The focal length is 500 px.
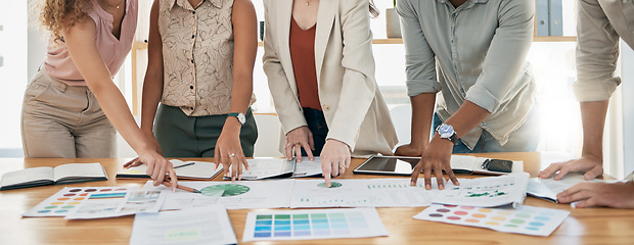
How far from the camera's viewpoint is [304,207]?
1036 mm

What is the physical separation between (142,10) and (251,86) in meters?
2.35

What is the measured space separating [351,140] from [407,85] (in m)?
0.46

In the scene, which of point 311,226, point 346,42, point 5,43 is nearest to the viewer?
point 311,226

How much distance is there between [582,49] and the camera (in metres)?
1.35

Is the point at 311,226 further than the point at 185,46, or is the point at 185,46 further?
the point at 185,46

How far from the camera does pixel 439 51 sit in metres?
1.70

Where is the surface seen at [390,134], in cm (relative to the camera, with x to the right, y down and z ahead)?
(26, 4, 179)

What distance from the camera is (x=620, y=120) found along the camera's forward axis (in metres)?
3.11

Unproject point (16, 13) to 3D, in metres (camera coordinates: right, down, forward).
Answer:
(-2.37, -0.86, 3.94)

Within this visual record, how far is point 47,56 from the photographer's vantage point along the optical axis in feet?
6.11

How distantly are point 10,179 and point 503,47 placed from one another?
140cm

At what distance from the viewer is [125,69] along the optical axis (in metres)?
3.74

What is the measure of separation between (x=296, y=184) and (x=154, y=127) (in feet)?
2.72

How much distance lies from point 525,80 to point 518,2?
0.35m

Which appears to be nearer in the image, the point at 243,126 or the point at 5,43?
the point at 243,126

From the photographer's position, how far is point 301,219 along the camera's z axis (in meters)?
0.94

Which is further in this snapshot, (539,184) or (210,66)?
(210,66)

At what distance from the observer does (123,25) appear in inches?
70.6

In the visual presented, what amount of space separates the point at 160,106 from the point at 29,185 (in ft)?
2.12

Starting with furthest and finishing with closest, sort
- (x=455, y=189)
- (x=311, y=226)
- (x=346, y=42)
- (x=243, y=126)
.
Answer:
(x=243, y=126)
(x=346, y=42)
(x=455, y=189)
(x=311, y=226)

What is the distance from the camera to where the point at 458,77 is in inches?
67.4

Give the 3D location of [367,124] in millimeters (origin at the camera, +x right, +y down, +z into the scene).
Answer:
(173, 5, 1710)
